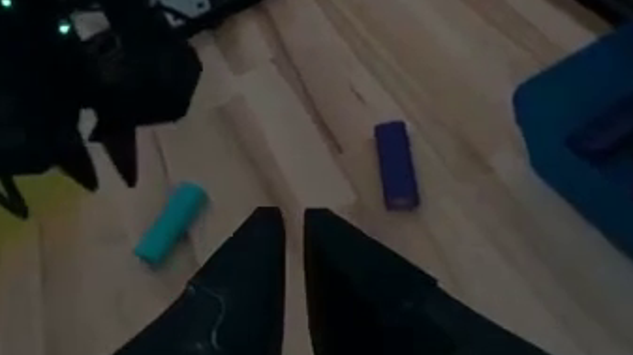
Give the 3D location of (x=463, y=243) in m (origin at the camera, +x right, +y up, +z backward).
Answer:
(0.098, -0.044, -0.440)

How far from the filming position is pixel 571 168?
40.1 centimetres

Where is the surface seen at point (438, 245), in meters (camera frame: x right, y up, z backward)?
(0.083, -0.046, -0.444)

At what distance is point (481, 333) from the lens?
2.64 inches

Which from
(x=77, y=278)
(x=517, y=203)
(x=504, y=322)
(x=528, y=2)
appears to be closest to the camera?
(x=504, y=322)

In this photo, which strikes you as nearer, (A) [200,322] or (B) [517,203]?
(A) [200,322]

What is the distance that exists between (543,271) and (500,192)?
65mm

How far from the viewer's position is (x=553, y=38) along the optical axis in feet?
1.736

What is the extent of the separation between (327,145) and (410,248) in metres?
0.123

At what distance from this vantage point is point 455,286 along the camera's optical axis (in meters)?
0.423

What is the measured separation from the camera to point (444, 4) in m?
0.593

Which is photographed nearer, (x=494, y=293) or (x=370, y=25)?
(x=494, y=293)

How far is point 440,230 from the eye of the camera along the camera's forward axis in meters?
0.451

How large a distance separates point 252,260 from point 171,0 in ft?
2.164

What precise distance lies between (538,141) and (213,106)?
0.304 meters

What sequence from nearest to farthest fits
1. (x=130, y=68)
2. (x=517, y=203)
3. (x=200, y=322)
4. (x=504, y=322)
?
(x=200, y=322), (x=130, y=68), (x=504, y=322), (x=517, y=203)

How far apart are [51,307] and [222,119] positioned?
0.227 meters

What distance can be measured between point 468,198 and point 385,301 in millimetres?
401

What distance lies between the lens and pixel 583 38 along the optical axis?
0.520 meters

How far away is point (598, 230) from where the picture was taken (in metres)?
0.420

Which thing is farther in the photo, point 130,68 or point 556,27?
point 556,27

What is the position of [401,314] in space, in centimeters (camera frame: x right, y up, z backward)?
(0.9, -1.5, -7.0)

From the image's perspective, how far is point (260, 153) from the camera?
0.540 meters
